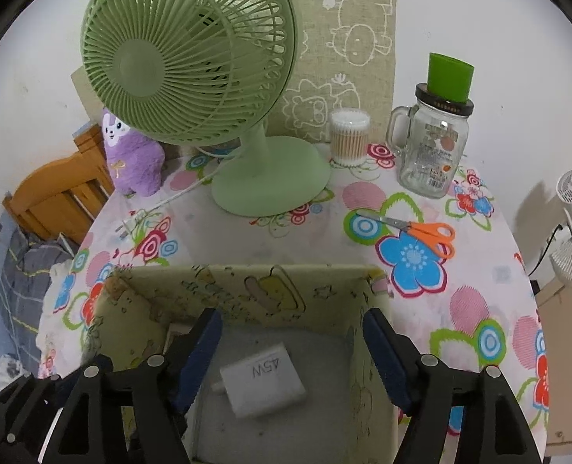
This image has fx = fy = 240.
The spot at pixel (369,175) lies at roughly 32 cm from the camera.
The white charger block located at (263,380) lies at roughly 15 cm from the camera.
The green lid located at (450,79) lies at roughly 17 cm from the camera.
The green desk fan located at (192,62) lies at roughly 12 cm from the camera.
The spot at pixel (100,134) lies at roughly 37 cm from the camera.
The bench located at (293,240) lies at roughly 27 cm from the camera.
